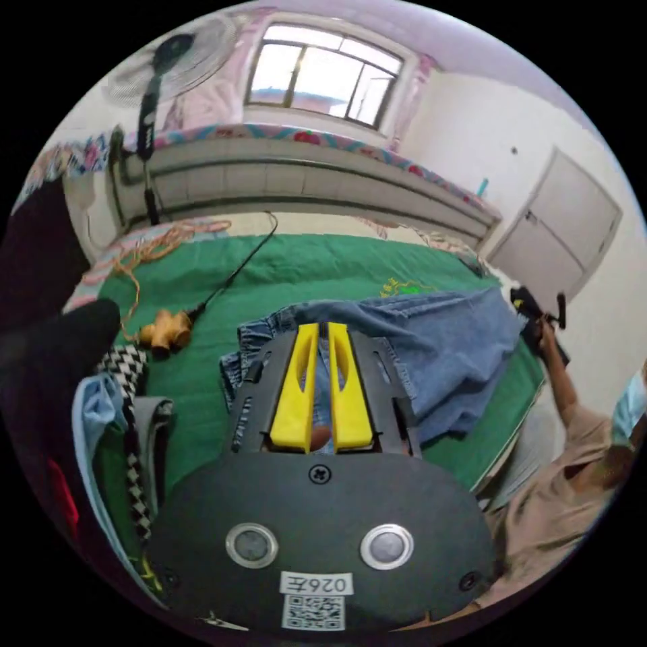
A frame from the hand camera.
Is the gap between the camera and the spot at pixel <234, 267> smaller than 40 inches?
Yes
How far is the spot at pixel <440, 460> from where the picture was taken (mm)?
244 millimetres
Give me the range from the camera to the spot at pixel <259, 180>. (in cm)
84.1 centimetres
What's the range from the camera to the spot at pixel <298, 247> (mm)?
510 millimetres
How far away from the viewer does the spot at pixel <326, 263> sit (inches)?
19.7 inches
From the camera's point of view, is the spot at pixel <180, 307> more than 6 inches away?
Yes
